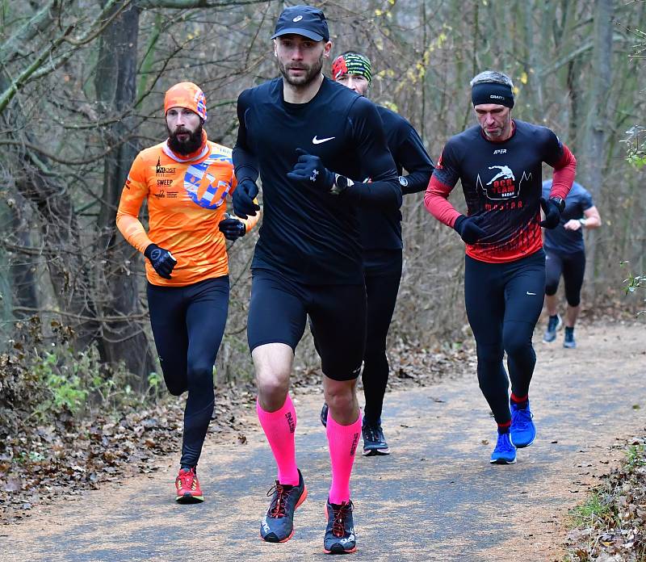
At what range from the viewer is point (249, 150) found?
9.87m

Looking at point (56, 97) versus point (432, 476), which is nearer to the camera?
point (432, 476)

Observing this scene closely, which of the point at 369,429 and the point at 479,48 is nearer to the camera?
the point at 369,429

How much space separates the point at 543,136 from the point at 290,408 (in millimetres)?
4343

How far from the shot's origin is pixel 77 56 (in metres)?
24.1

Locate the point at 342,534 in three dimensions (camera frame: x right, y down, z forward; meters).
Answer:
(0.10, 1.30, 9.66)

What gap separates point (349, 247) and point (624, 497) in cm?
233

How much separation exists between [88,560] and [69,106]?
14.2m

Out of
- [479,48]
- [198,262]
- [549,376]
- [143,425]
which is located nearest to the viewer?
[198,262]

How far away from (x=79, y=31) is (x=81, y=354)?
3.63 meters

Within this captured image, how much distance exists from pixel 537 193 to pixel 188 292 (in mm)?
2533

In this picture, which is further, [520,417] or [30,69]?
[30,69]

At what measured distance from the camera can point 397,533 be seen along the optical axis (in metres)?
10.6

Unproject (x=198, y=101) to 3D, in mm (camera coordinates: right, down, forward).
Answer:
(-882, -1270, 13351)

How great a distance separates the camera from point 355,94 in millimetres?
9263

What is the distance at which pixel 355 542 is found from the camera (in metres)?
9.89

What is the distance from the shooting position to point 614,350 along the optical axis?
27.1 metres

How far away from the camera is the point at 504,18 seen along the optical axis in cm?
4379

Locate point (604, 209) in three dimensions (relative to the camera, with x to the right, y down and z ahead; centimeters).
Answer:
(659, -167, 4421)

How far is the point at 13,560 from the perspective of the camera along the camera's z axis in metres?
10.5

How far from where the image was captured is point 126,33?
2354 centimetres

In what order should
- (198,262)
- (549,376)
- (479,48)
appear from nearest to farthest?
(198,262) → (549,376) → (479,48)

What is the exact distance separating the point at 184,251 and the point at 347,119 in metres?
4.39
